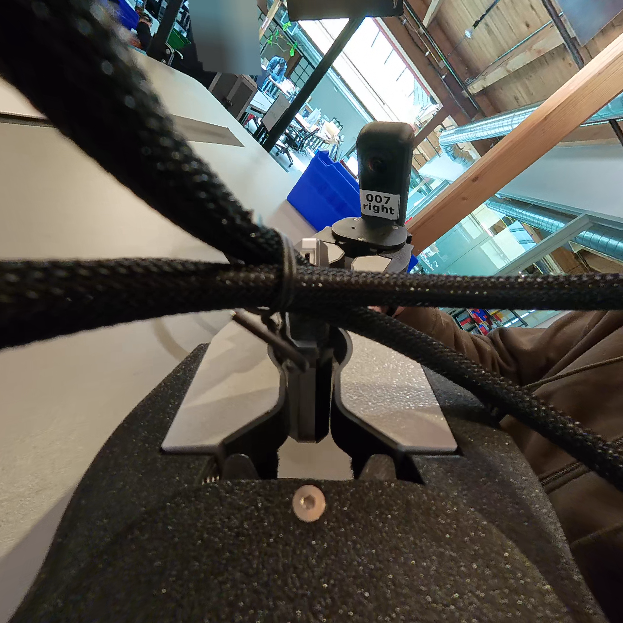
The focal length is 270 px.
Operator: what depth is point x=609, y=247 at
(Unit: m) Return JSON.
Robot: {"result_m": 2.91}
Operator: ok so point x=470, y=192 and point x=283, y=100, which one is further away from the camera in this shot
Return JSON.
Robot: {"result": "point x=283, y=100"}
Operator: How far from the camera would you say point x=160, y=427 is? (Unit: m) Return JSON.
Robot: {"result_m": 0.07}
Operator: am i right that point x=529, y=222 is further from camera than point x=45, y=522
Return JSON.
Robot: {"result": true}
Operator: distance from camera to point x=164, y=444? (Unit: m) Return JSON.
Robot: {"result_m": 0.06}
